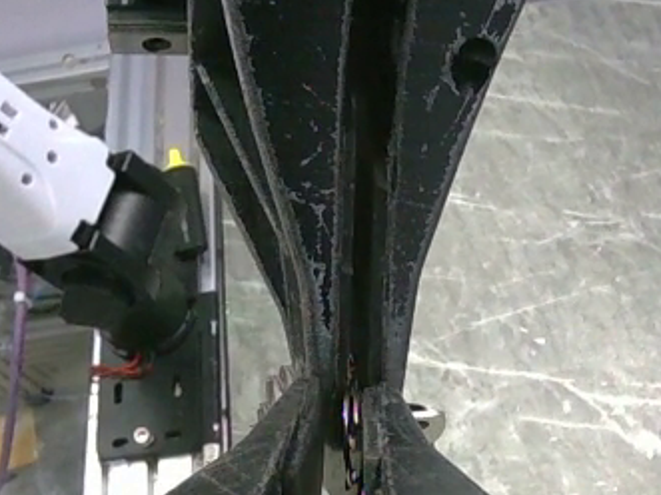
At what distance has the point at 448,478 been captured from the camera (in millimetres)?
93

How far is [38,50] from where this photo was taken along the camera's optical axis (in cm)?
73.2

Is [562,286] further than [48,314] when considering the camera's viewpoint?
No

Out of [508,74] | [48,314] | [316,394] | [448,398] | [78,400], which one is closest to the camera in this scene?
[316,394]

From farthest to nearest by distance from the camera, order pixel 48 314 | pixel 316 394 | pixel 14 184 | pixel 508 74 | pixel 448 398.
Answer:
pixel 508 74
pixel 48 314
pixel 448 398
pixel 14 184
pixel 316 394

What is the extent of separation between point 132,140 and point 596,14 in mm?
400

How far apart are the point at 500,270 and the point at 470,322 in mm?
46

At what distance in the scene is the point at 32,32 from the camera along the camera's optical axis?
2.359 ft

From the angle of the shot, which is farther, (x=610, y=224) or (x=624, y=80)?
(x=624, y=80)

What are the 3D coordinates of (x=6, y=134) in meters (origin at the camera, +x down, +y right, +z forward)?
(-0.053, -0.154, 0.387)

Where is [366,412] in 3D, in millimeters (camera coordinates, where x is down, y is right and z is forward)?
(30, 7, 143)

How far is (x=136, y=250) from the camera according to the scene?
0.44 meters

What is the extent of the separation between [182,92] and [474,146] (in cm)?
25.1

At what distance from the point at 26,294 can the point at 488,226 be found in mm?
340

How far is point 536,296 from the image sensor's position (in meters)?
0.53

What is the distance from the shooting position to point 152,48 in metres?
0.17

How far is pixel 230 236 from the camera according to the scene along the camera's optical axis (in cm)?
59.6

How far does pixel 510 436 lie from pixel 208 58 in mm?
388

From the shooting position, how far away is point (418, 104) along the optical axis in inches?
4.94

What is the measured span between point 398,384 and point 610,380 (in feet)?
1.26

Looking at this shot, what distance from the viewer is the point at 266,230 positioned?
0.17m

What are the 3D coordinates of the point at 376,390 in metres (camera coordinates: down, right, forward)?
(0.025, 0.008, 0.137)

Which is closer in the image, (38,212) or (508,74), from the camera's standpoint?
(38,212)
